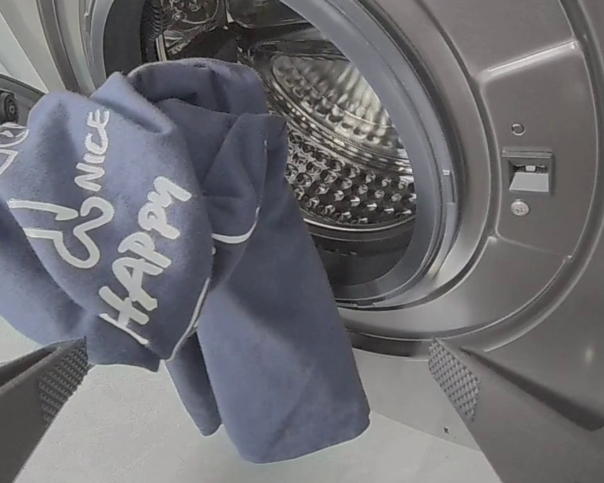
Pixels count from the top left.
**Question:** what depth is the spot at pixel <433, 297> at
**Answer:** 24.8 centimetres.

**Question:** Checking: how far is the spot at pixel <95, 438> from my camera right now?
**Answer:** 64.4 centimetres.

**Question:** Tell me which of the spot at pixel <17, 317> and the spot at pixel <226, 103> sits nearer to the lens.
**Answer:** The spot at pixel <17, 317>.

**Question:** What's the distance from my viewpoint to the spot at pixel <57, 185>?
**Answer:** 11.1 centimetres.

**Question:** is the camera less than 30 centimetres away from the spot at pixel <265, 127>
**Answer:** Yes.

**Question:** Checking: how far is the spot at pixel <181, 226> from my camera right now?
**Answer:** 11.7 centimetres.

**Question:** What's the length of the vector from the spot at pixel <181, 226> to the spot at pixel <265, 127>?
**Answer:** 8.8 centimetres.

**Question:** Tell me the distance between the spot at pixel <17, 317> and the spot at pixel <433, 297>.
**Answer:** 23.3 centimetres.

